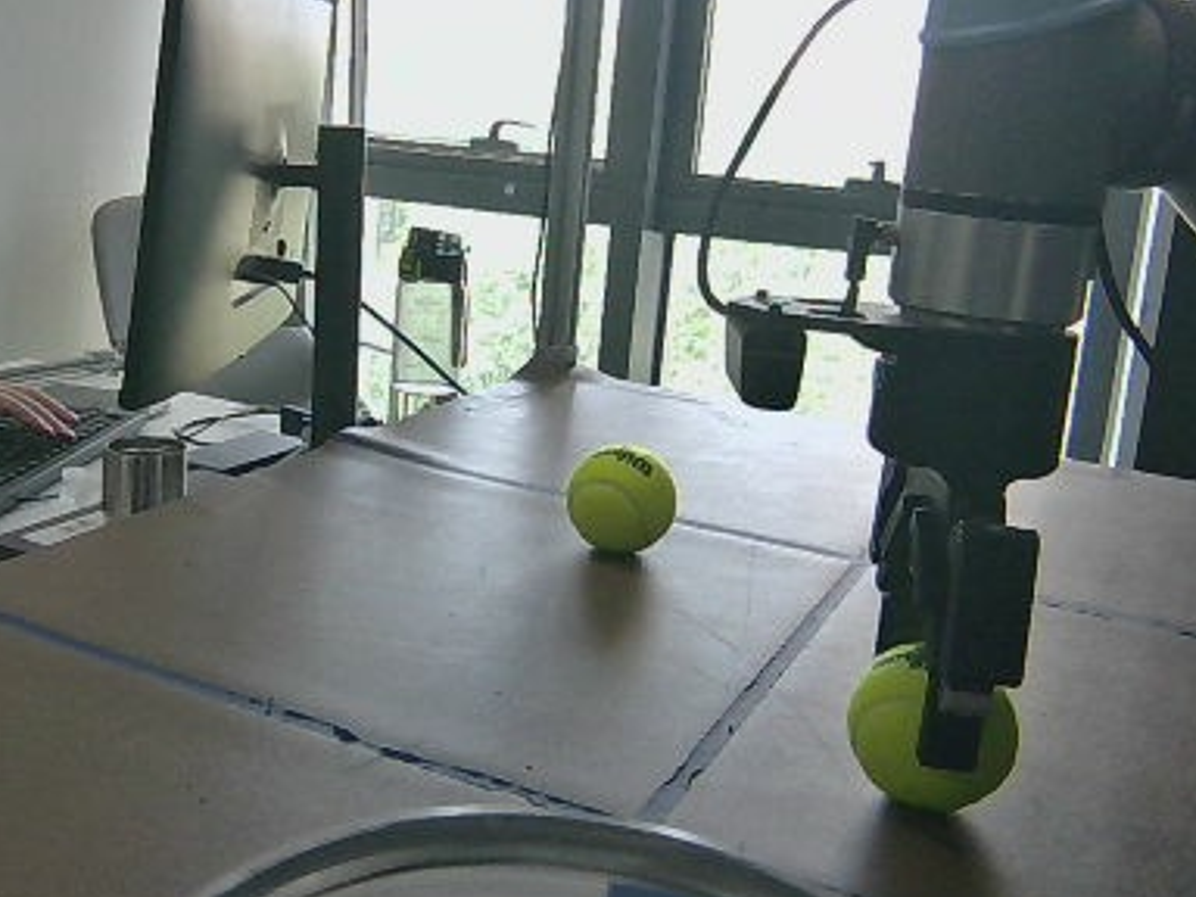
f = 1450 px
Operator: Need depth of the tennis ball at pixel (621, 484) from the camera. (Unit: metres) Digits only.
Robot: 0.867
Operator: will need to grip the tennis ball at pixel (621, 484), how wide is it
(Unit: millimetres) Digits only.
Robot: 63
